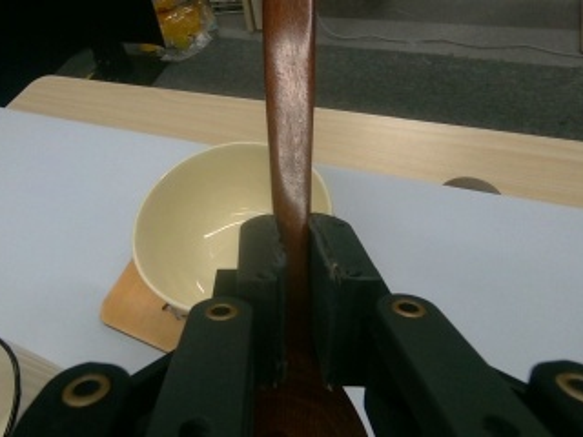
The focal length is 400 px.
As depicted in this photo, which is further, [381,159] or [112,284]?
[381,159]

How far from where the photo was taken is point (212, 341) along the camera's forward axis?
62mm

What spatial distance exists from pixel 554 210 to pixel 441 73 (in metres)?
1.24

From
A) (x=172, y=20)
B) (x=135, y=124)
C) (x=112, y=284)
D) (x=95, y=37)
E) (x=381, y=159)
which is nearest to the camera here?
(x=112, y=284)

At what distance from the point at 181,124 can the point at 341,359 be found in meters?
0.39

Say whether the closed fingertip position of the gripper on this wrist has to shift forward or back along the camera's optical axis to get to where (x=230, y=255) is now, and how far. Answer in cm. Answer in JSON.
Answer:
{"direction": "forward", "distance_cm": 16.5}

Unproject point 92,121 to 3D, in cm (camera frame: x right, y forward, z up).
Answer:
(-23.4, 44.4, 11.4)

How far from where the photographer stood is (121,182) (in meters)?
0.35

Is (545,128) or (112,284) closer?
(112,284)

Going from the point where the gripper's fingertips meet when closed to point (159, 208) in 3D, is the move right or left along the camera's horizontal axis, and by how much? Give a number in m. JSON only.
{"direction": "left", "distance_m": 0.086}

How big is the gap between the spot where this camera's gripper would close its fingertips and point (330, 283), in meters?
0.03

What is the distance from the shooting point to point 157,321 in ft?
0.88

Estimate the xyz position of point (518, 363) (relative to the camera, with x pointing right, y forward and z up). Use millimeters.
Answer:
(129, 237, -83)

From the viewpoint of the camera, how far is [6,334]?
276 mm

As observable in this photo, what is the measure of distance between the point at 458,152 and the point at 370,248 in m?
0.14

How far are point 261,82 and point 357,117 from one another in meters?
1.16

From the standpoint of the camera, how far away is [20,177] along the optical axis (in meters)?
0.37

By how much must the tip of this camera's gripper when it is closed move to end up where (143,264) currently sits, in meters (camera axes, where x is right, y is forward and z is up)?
(-0.085, 0.109, -0.018)

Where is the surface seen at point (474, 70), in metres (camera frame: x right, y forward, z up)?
(0.609, 1.380, 0.497)

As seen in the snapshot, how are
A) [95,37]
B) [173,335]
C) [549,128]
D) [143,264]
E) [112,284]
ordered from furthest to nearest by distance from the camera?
1. [95,37]
2. [549,128]
3. [112,284]
4. [173,335]
5. [143,264]

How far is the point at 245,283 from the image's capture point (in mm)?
75

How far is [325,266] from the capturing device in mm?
84

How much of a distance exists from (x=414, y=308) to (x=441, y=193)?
0.25m

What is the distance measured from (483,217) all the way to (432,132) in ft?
0.38

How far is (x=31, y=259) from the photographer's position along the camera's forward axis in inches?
12.28

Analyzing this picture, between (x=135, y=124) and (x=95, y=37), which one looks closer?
(x=135, y=124)

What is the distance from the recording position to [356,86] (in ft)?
4.58
